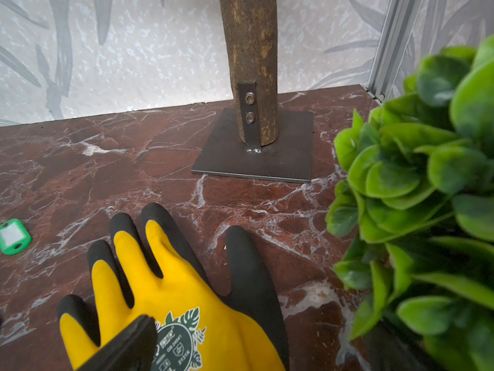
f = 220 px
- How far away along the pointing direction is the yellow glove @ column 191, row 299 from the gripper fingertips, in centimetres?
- roughly 3.6 cm
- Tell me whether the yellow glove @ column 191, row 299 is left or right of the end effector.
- left
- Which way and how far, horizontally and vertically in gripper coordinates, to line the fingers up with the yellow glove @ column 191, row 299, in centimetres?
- 4.4 cm left, then 2.8 cm down
